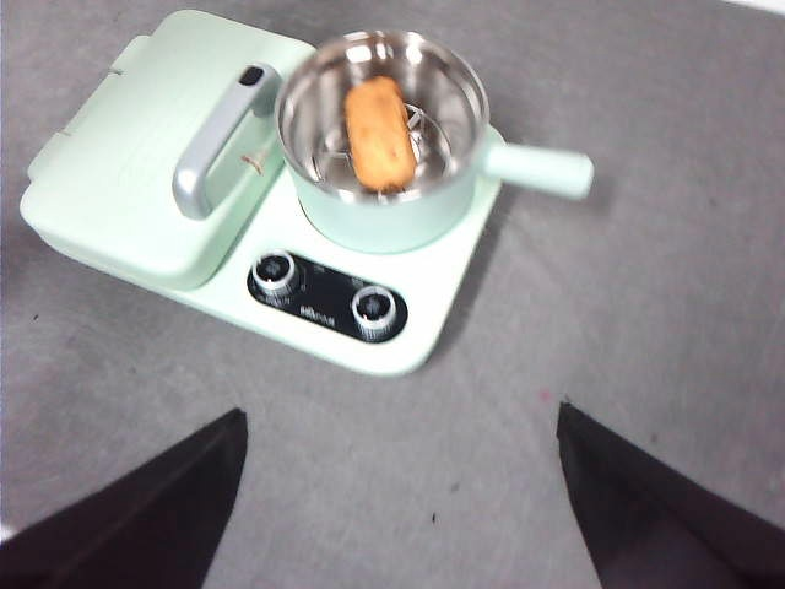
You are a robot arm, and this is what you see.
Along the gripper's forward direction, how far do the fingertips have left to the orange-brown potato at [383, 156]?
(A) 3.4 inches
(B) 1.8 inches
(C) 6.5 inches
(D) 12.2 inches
(D) 12.2 inches

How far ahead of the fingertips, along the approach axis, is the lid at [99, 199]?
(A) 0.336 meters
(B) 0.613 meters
(A) 0.336 meters

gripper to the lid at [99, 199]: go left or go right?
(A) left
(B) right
(A) left

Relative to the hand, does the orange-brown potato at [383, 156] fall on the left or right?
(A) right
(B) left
(B) left

